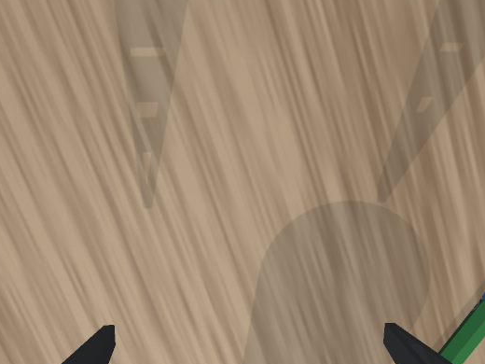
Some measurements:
[request] How far does the pencil at 476,324 sit from pixel 461,255?
[reply] 3.1 centimeters
[request] Tell me the distance from the viewpoint to pixel 133,341.
[reply] 18.1 centimeters
[request] Pixel 51,85 or the pencil at 476,324, farther from camera?
[reply] the pencil at 476,324
[request] Compute the depth of pixel 329,310 in camera coordinates.
[reply] 18.4 centimeters
[request] What is the distance between pixel 413,332 and pixel 392,167, measured point to point?
[reply] 8.1 centimeters
[request] From the camera, how far is pixel 461,255?
[reply] 18.2 centimeters
[request] camera to pixel 413,332 distance pls
[reply] 19.0 centimeters
[request] Estimate how far from the lens pixel 392,167 is.
[reply] 17.1 centimeters
